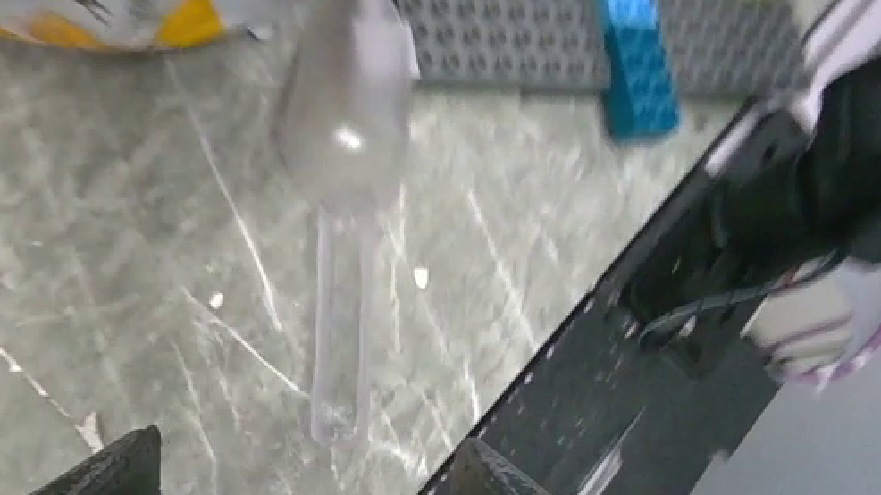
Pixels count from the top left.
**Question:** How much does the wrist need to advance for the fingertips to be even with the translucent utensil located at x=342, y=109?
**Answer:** Approx. 272 millimeters.

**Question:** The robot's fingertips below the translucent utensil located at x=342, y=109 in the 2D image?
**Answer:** Yes.

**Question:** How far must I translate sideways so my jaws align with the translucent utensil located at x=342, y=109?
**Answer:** Right by 6 millimeters.

